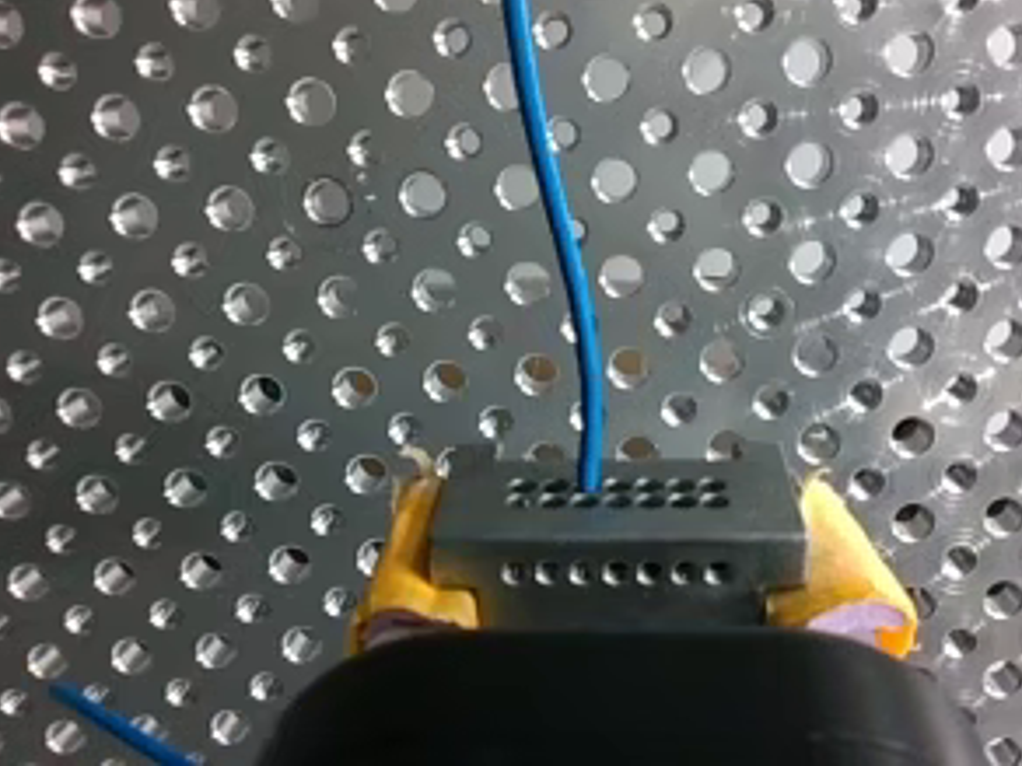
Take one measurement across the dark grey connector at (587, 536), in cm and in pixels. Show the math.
Actual span ≈ 4.1 cm
Edge pixels: (432, 536), (803, 536)
Span in the image = 803 − 432 = 371 px
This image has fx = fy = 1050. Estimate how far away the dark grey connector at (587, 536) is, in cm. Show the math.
Depth = focal length × actual span / span in the image = 1050 × 4.1 / 371 = 11.6 cm
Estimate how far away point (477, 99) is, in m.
0.213
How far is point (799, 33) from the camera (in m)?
0.209
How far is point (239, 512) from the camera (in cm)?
23.7
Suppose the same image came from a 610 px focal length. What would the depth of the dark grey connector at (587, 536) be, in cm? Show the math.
Depth = focal length × actual span / span in the image = 610 × 4.1 / 371 = 6.7 cm
